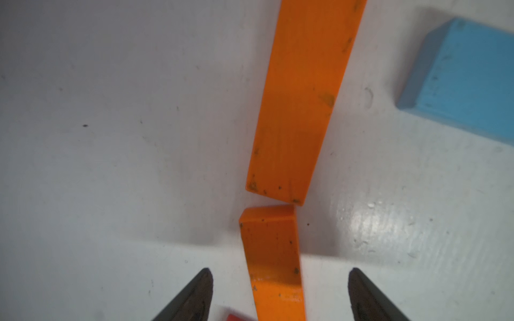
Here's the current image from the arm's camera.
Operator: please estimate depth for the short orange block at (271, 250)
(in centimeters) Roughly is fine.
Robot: 9 centimetres
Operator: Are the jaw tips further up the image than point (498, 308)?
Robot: Yes
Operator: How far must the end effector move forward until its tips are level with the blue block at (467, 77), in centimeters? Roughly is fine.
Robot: 1 centimetre
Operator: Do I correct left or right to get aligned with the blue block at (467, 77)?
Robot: Right
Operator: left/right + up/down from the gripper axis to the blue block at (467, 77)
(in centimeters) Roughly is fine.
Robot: Right 7 centimetres and up 9 centimetres
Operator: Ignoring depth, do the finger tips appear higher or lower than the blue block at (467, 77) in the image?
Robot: Lower
